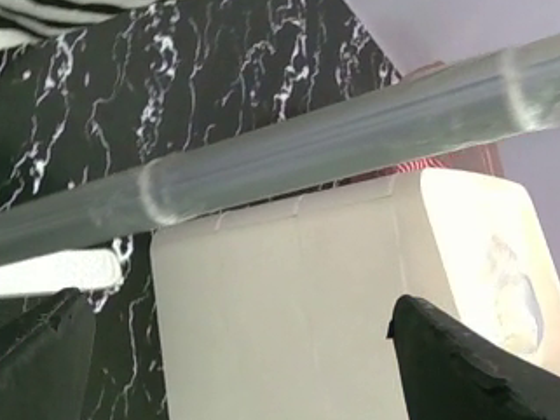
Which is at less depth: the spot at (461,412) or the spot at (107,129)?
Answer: the spot at (461,412)
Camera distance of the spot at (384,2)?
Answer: 39.5 inches
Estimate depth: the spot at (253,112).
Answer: 29.7 inches
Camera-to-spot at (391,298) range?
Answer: 17.9 inches
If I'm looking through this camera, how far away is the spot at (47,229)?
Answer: 10.4 inches
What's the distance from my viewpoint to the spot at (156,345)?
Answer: 22.4 inches
